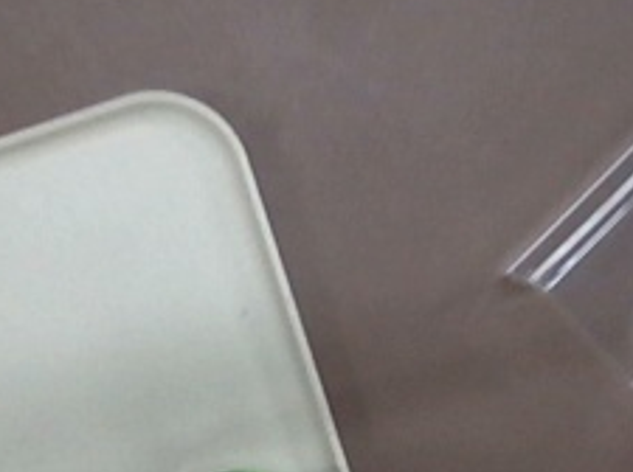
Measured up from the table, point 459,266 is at 0.0 cm.
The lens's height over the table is 39.6 cm.
